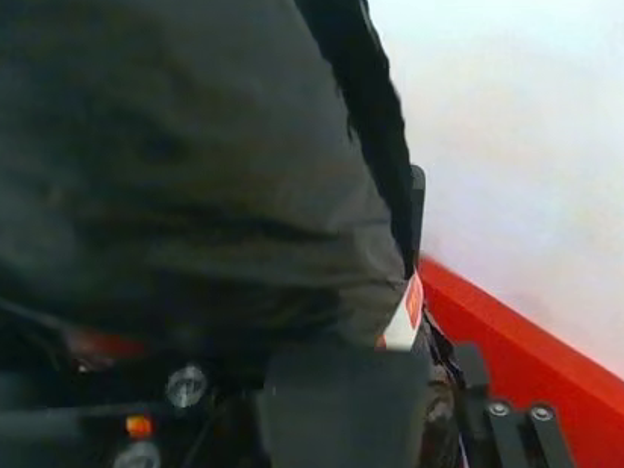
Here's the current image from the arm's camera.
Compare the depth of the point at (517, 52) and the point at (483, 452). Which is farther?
Of the point at (517, 52) and the point at (483, 452), the camera is farther from the point at (517, 52).
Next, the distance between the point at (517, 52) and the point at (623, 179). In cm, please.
A straight line from the point at (517, 52) to the point at (623, 179) would be 5.9 centimeters long.
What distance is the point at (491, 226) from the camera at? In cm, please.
The image puts the point at (491, 226) at a depth of 26.2 centimeters.
